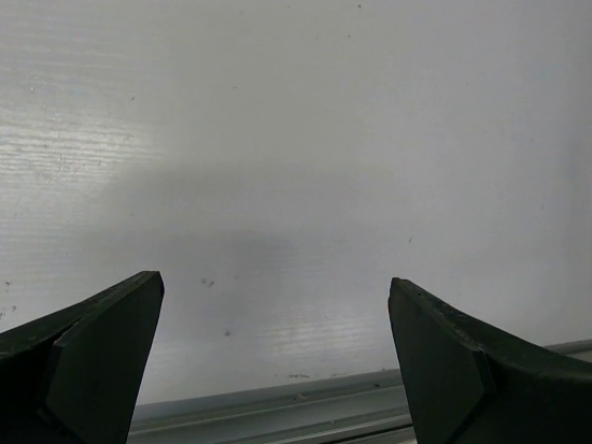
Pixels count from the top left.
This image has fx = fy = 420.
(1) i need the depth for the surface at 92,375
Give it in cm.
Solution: It's roughly 9.7 cm from the lens.
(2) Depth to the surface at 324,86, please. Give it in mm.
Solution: Maybe 302 mm.
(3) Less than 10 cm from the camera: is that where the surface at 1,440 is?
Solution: yep
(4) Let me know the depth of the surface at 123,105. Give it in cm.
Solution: The surface at 123,105 sits about 25.6 cm away.
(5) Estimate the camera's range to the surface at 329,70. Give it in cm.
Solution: Somewhere near 30.2 cm.
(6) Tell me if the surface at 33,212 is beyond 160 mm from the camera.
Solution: yep
